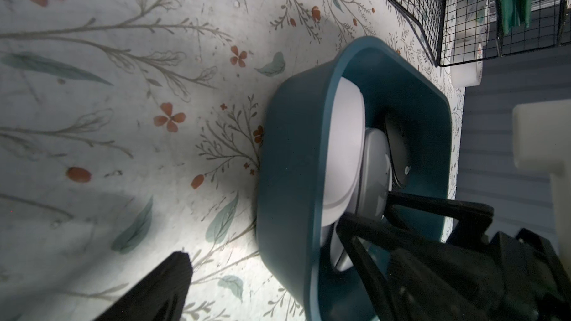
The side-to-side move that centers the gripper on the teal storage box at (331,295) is 3.2 centimeters right.
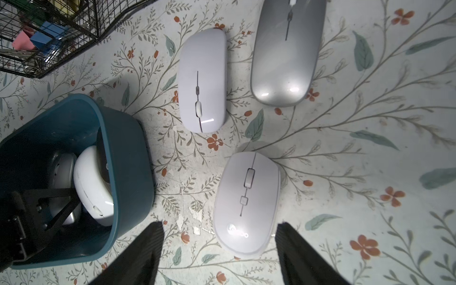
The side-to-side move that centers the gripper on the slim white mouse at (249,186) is 2.5 centimeters right.
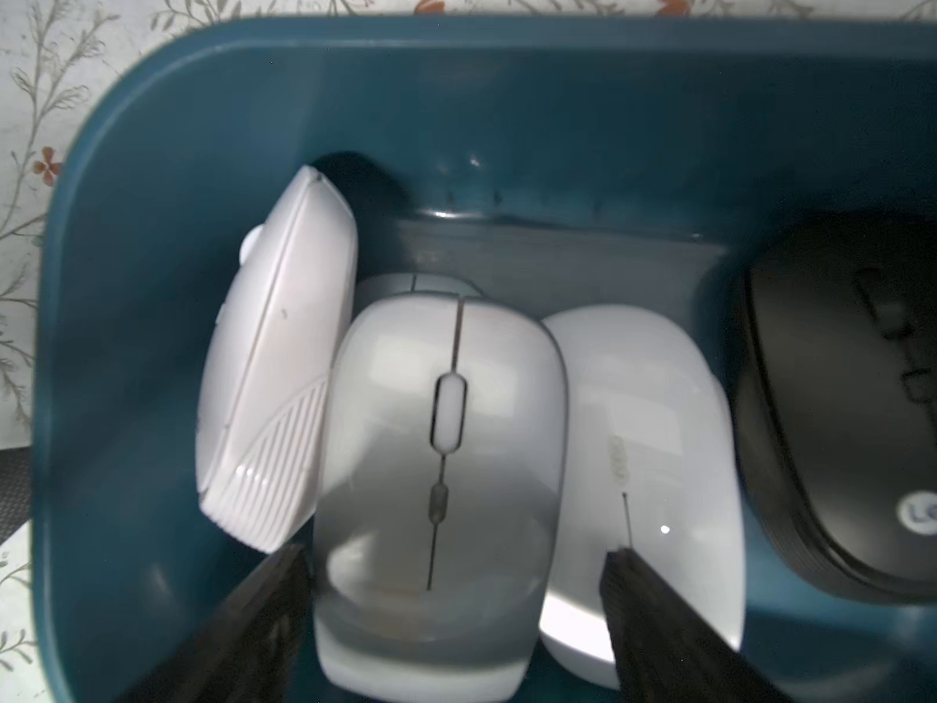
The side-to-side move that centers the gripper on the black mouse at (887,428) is 10.8 centimeters right.
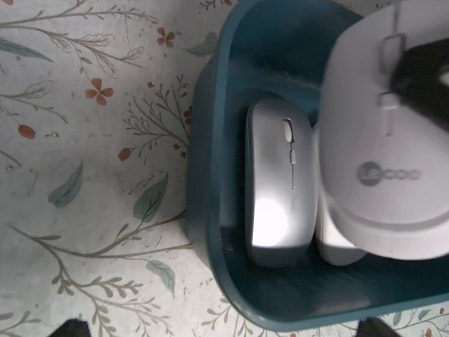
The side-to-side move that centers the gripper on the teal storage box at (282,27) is 3.9 centimeters right.
